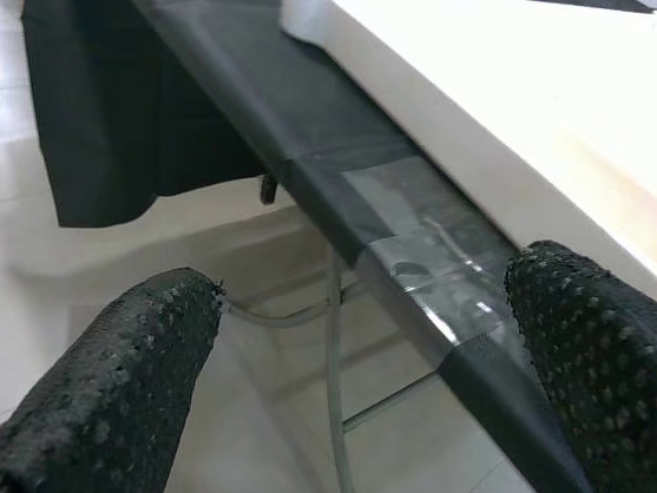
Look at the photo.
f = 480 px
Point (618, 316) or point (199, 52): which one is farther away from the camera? point (199, 52)
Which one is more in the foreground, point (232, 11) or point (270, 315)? point (232, 11)
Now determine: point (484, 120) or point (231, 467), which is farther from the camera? point (231, 467)
